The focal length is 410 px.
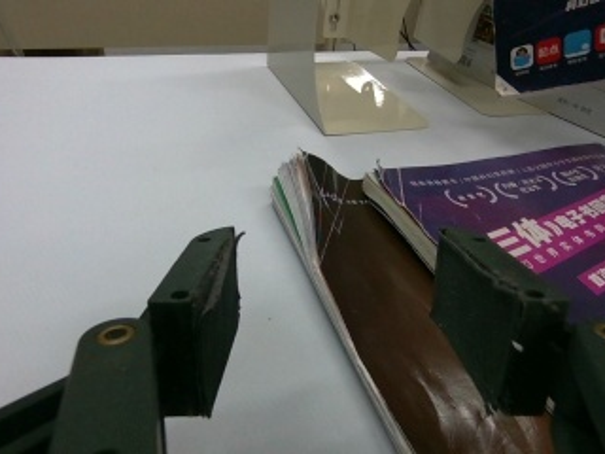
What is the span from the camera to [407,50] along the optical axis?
428mm

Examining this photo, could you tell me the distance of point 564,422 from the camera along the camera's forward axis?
0.065 m

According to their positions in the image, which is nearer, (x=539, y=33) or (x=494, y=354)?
(x=494, y=354)

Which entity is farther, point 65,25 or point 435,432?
point 65,25

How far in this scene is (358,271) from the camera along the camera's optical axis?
0.537 feet

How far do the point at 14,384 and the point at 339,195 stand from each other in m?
0.143

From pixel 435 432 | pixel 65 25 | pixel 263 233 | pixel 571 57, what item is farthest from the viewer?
pixel 65 25

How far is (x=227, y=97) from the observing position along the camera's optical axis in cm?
29.9

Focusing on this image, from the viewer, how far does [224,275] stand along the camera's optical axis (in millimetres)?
83

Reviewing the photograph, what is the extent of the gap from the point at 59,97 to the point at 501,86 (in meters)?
0.307

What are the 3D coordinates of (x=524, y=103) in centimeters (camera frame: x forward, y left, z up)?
(34.6, -18.9, 10.5)

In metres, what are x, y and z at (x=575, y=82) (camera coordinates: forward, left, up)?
(0.261, -0.175, 0.093)

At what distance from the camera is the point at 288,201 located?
7.04 inches

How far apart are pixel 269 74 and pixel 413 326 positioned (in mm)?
265

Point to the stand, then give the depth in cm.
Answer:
(348,89), 33.1 cm

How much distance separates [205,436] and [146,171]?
0.145 metres

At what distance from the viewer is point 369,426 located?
0.124 m

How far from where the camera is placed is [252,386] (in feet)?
0.427
